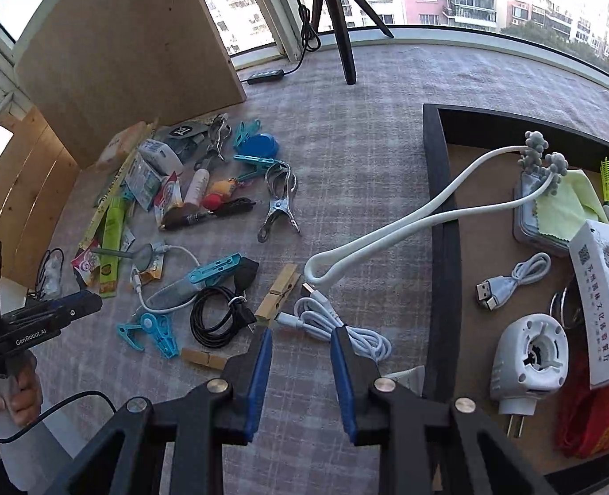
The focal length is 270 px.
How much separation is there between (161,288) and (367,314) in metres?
0.222

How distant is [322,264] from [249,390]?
11.9 cm

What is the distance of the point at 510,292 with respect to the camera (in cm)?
16.0

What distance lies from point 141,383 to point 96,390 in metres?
0.108

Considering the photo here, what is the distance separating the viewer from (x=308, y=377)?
196mm

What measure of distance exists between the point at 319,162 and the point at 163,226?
0.203 meters

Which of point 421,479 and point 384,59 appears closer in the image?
point 421,479

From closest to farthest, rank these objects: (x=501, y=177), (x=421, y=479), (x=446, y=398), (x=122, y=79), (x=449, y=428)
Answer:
(x=421, y=479) → (x=449, y=428) → (x=446, y=398) → (x=501, y=177) → (x=122, y=79)

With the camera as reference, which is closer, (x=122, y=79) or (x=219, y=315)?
(x=219, y=315)

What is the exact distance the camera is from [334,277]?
17.7 cm

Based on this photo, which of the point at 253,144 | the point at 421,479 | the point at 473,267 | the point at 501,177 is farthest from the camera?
the point at 253,144

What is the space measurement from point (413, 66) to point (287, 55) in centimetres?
22.3

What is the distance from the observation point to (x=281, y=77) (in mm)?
380

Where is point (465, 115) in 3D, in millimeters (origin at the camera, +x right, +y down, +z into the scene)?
(155, -130, 208)

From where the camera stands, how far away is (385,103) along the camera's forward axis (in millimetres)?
296

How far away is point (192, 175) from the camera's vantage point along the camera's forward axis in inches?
13.41

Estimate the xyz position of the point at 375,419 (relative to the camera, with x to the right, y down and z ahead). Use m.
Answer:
(0.021, 0.049, 0.065)

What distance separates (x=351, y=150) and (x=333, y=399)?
0.240 metres

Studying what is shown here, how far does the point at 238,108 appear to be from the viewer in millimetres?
381

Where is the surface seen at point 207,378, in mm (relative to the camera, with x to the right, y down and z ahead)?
(-89, 119, 217)

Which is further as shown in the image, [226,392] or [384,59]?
[384,59]

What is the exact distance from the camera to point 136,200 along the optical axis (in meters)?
0.361

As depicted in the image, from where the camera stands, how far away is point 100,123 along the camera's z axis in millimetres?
421
